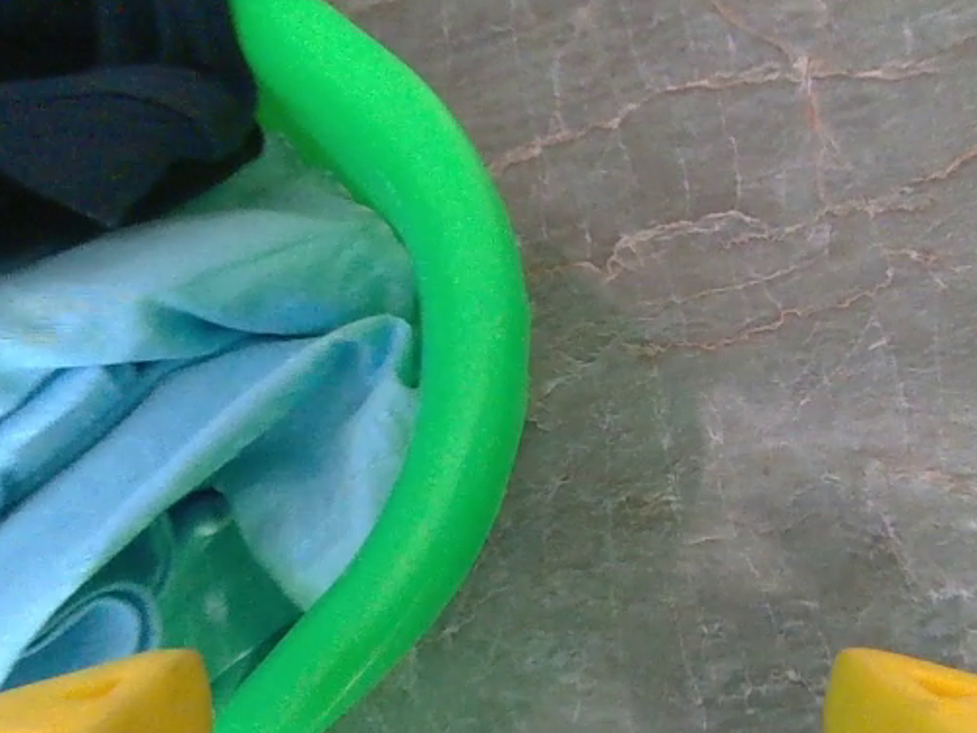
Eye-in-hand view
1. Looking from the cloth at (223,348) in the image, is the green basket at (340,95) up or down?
up
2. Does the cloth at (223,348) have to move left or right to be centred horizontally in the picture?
right
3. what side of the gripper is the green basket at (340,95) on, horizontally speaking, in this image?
left
